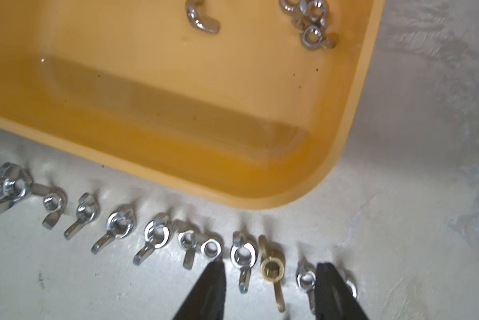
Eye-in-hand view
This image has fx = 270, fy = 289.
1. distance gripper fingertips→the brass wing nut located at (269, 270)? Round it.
0.12 m.
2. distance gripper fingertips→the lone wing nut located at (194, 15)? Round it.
0.18 m.
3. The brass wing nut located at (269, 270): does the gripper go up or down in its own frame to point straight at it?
Down.
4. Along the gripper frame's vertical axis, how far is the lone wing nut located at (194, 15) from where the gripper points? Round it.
Up: 0.07 m.
